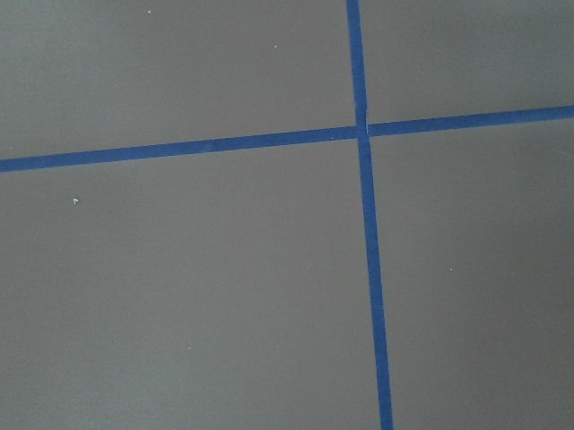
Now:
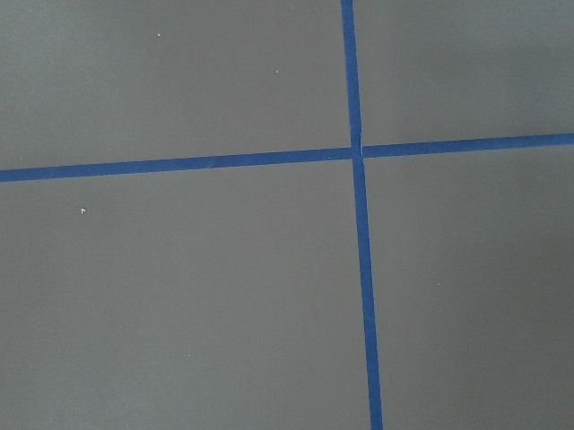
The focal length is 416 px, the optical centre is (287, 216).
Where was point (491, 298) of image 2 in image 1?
[509, 284]
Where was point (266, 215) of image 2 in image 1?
[267, 200]
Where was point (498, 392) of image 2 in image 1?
[517, 383]
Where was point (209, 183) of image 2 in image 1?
[206, 168]
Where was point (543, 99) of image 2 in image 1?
[563, 69]
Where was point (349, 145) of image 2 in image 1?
[354, 124]
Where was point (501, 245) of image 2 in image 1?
[519, 226]
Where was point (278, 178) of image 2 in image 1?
[279, 161]
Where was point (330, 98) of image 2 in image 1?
[332, 74]
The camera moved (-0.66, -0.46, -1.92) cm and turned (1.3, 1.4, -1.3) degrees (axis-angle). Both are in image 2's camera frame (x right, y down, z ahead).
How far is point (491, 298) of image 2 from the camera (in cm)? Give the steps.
Same point in image 1: (509, 284)
Lens distortion: small
With the camera's turn undone = (509, 284) rotated by (-1.3, -1.4, 1.3) degrees = (495, 298)
Disparity in x = 495 - 491 = 4 px, too small to triangulate
Depth ≈ 35.5 cm
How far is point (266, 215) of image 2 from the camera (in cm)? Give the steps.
Same point in image 1: (267, 200)
Lens distortion: small
With the camera's turn undone = (267, 200) rotated by (-1.3, -1.4, 1.3) degrees = (257, 209)
Disparity in x = 257 - 266 = -9 px, too small to triangulate
Depth ≈ 35.3 cm
